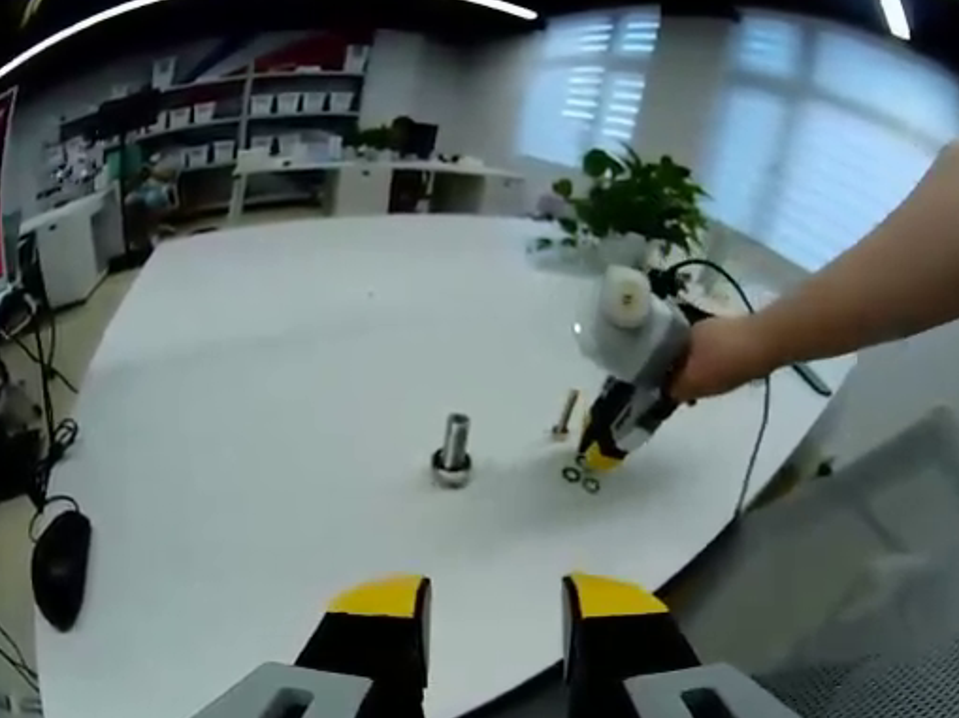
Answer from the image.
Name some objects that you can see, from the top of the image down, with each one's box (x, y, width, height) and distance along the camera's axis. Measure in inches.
1. white storage box: [277, 92, 24, 23]; 147.9 in
2. white storage box: [330, 92, 24, 21]; 161.9 in
3. white storage box: [301, 92, 27, 21]; 154.7 in
4. white storage box: [249, 94, 26, 23]; 141.2 in
5. white storage box: [213, 141, 23, 23]; 145.7 in
6. white storage box: [185, 145, 24, 23]; 137.8 in
7. green potted plant: [535, 147, 172, 122]; 35.1 in
8. large metal bolt: [431, 413, 40, 75]; 13.5 in

